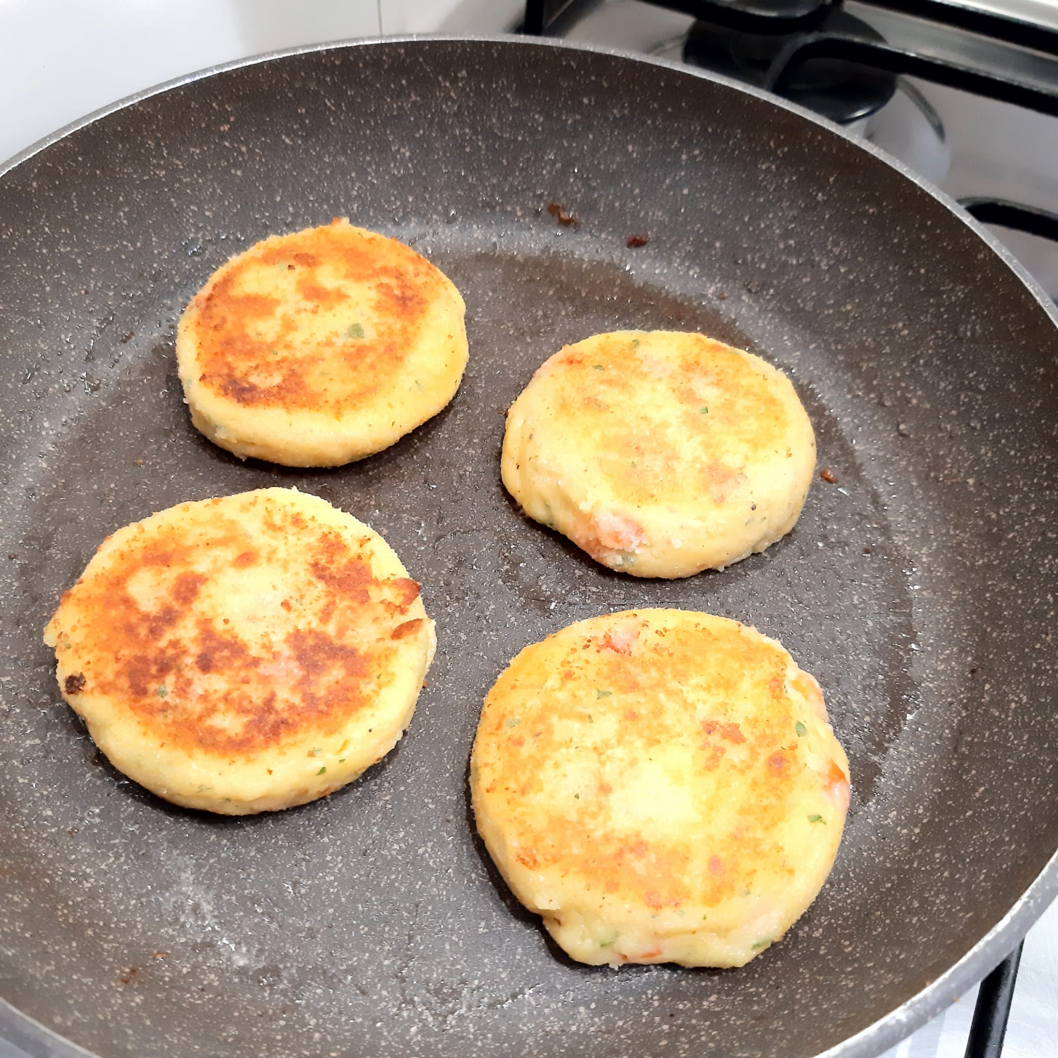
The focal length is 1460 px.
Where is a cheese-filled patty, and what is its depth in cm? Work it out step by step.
Pixel: (245, 651)
Endpoints: (57, 660), (432, 641)
Apparent span = √((432 - 57)² + (660 - 641)²) = 375 px
Real span ≈ 8.5 cm
Depth = focal length · real span / apparent span = 1460 · 8.5 / 375 = 33.1 cm
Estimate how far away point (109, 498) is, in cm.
37.1
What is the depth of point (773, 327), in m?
0.41
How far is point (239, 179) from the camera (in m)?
0.41
